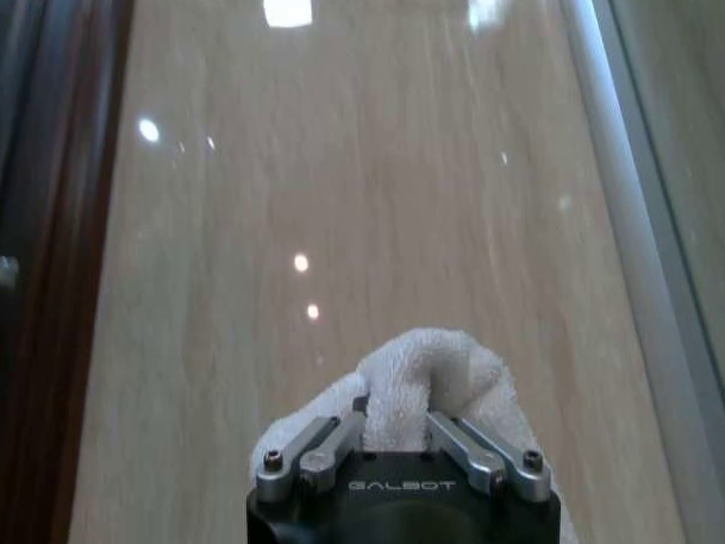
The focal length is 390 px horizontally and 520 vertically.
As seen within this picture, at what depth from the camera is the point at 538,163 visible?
381mm

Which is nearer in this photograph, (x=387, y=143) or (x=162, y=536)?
(x=162, y=536)

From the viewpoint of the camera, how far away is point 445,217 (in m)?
0.366

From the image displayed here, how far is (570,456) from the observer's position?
0.313 meters

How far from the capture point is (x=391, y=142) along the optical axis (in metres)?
0.385

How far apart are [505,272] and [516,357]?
0.194ft

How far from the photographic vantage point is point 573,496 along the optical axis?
0.308m

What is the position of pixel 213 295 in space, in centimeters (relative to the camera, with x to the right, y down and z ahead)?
(-12.5, 1.5, 33.1)

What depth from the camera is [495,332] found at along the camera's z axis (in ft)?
1.113

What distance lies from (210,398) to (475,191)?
0.274 meters

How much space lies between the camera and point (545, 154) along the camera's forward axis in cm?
38.4

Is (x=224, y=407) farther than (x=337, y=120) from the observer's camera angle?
No

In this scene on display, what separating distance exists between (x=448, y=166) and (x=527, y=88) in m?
0.112

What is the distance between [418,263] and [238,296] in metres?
0.159

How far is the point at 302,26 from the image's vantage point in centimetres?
41.0

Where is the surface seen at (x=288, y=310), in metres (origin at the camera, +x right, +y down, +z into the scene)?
(-0.062, 0.024, 0.334)
